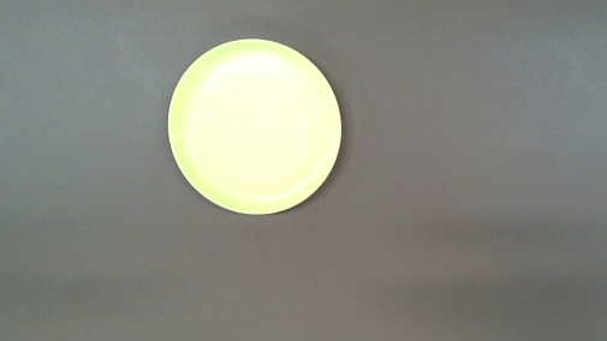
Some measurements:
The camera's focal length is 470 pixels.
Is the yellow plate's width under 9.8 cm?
no
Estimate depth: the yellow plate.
50.8 cm
